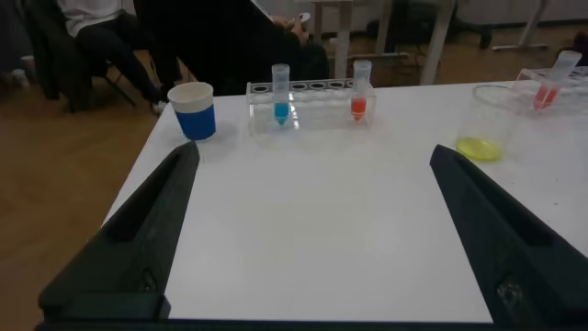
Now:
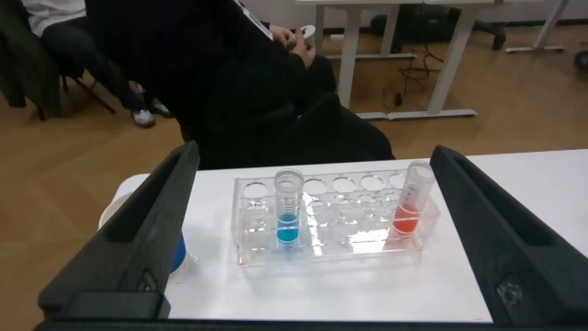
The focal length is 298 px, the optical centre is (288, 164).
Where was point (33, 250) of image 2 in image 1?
[72, 210]
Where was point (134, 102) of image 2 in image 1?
[153, 94]
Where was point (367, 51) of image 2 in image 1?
[362, 51]
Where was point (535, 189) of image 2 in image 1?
[457, 100]
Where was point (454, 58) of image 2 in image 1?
[436, 48]
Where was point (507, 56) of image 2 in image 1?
[494, 53]
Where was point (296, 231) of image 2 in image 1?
[286, 107]
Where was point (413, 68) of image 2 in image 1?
[406, 65]
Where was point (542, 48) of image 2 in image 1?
[526, 45]
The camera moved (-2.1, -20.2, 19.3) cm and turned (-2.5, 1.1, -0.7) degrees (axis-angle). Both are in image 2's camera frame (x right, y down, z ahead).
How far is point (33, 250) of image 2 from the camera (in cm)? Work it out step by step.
Same point in image 1: (72, 210)
Lens distortion: small
With the camera's turn undone = (72, 210) rotated by (2.5, -1.1, 0.7) degrees = (64, 195)
Shift in y = 195 - 250 = -55 px
Pixels from centre = 195 - 164 = 31 px
Depth = (focal length * move down - pixels from centre * move ahead) / shift = (298 * (-20.2) - 31 * 19.3) / (-55) = (-6019.6 - 598.3) / (-55) = -6617.9 / (-55) = 120.3 cm
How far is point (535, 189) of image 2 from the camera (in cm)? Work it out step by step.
Same point in image 1: (457, 100)
Lens distortion: small
With the camera's turn undone = (457, 100) rotated by (2.5, -1.1, 0.7) degrees = (452, 89)
Shift in y = 89 - 189 = -100 px
Pixels from centre = 89 - 164 = -75 px
Depth = (focal length * move down - pixels from centre * move ahead) / shift = (298 * (-20.2) - (-75) * 19.3) / (-100) = (-6019.6 - (-1447.5)) / (-100) = -4572.1 / (-100) = 45.7 cm
